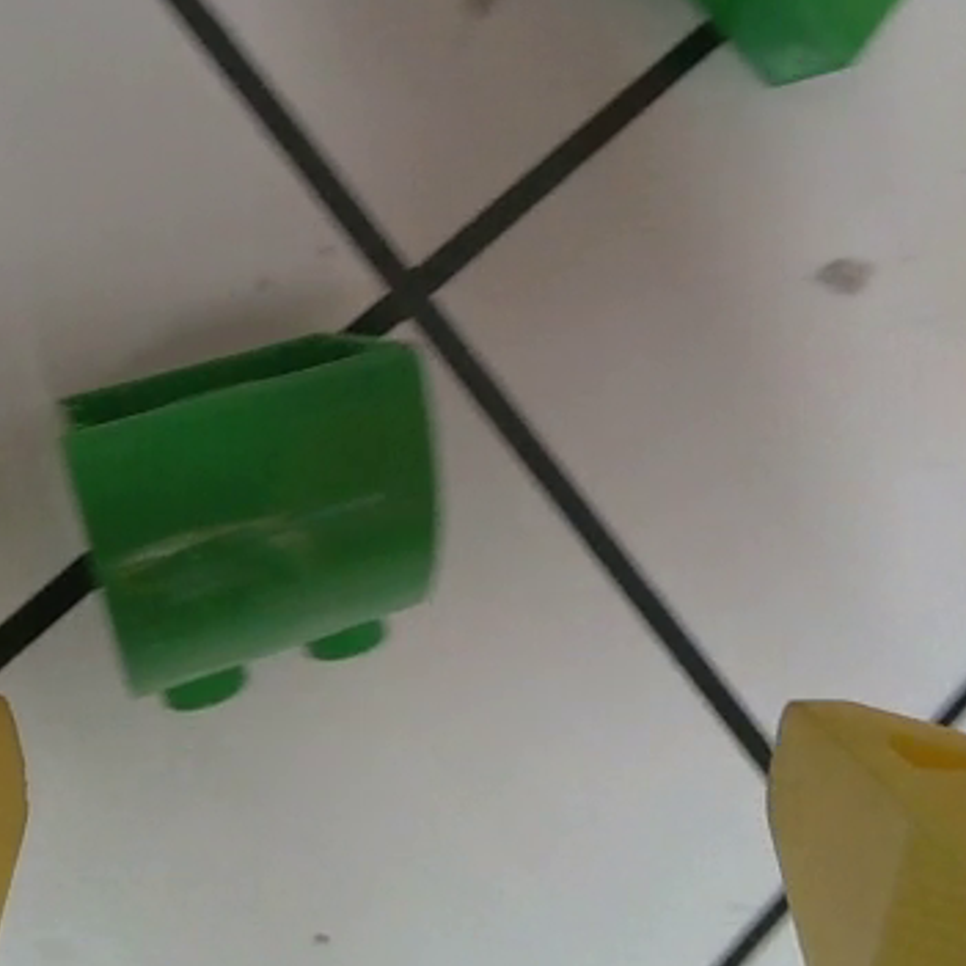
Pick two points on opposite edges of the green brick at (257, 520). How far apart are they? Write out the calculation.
True span ≈ 3.1 cm
Edge pixels: (92, 563), (436, 475)
Span in the image = √((436 − 92)² + (563 − 475)²) = 355 px
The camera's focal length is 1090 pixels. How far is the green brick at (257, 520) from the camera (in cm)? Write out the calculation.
Depth = focal length × true span ÷ span in the image = 1090 × 3.1 ÷ 355 = 9.5 cm
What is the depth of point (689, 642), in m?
0.142
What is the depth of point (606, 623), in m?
0.138
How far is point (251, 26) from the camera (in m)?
0.121
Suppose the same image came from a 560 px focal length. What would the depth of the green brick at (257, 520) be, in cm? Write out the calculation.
Depth = focal length × true span ÷ span in the image = 560 × 3.1 ÷ 355 = 4.9 cm
